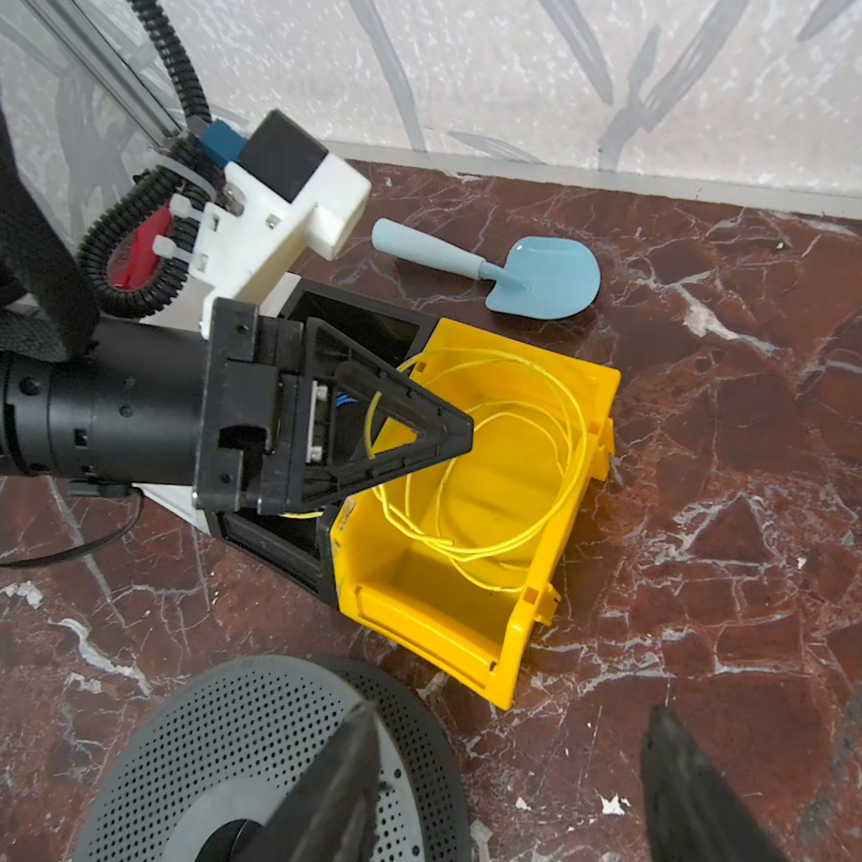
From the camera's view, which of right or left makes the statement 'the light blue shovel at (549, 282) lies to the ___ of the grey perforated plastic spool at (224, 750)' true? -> right
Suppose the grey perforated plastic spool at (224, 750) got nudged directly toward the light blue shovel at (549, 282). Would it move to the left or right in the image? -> right
